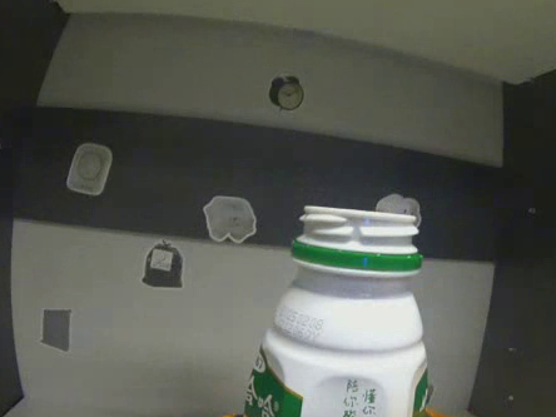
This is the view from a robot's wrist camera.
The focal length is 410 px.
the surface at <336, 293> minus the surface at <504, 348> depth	-246 millimeters.
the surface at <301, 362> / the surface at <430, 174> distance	320 millimeters.
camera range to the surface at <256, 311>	345 millimeters.
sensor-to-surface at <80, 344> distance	318 millimeters.
